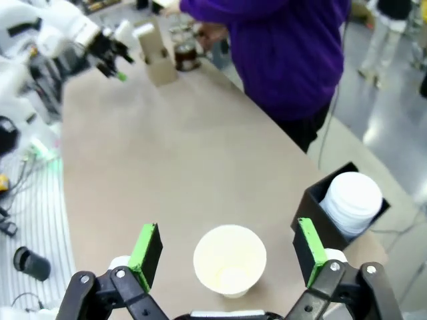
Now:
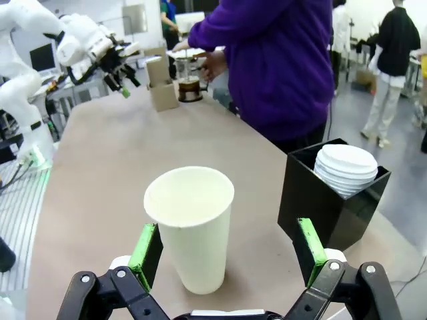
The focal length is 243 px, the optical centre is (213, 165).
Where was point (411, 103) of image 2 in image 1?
[409, 40]
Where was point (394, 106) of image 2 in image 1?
[393, 48]
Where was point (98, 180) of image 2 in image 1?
[115, 185]
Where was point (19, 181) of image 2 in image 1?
[27, 177]
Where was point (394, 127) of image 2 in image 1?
[392, 67]
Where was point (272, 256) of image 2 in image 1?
[285, 259]
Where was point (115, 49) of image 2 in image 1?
[104, 32]
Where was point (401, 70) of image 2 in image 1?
[401, 14]
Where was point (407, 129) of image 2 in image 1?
[404, 68]
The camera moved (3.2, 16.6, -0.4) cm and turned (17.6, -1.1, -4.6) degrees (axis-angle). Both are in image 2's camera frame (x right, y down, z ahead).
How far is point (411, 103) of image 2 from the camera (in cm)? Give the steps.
In image 1: (409, 40)
Lens distortion: too large to triangulate
Estimated depth: about 349.5 cm
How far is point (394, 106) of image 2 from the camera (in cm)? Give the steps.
In image 1: (393, 48)
Lens distortion: too large to triangulate
Estimated depth: about 207.0 cm
